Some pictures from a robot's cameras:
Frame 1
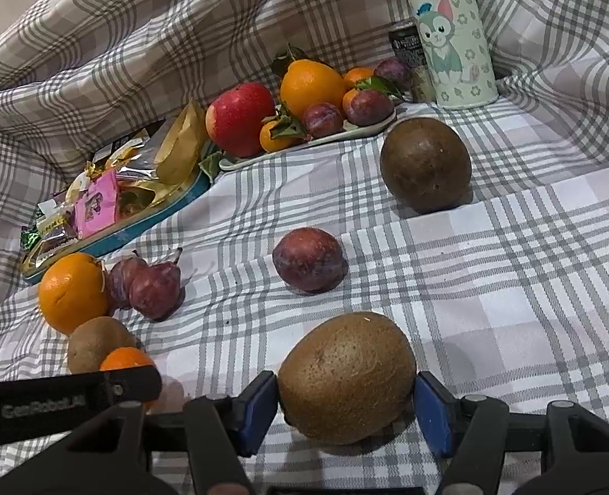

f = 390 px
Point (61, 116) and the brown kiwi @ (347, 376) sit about twenty-two inches from each other.
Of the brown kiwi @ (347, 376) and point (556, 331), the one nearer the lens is the brown kiwi @ (347, 376).
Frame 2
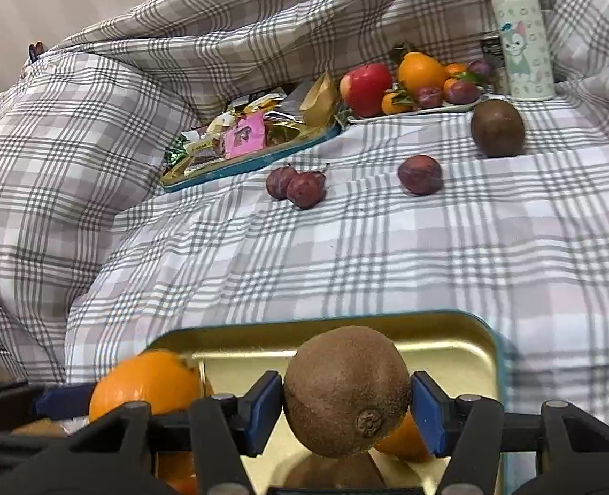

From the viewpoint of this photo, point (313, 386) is five inches away.
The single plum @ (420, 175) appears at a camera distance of fourteen inches.
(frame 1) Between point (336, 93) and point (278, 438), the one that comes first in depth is point (278, 438).
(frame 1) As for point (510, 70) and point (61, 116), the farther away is point (61, 116).
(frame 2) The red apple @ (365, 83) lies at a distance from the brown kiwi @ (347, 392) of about nineteen inches.
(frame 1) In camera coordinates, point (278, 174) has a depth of fourteen inches.
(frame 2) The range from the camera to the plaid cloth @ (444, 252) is twelve inches.
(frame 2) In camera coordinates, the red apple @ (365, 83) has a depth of twenty inches.
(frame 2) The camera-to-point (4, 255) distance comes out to eighteen inches.
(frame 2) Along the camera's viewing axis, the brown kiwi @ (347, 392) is five inches out.
